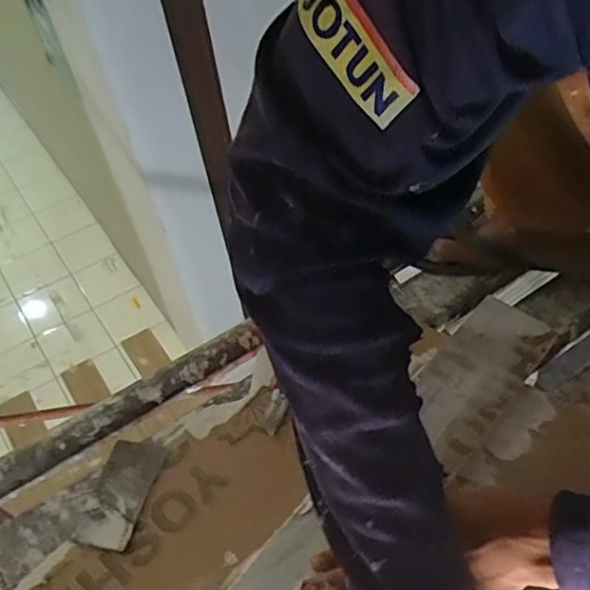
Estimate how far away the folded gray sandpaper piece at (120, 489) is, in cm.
53.7
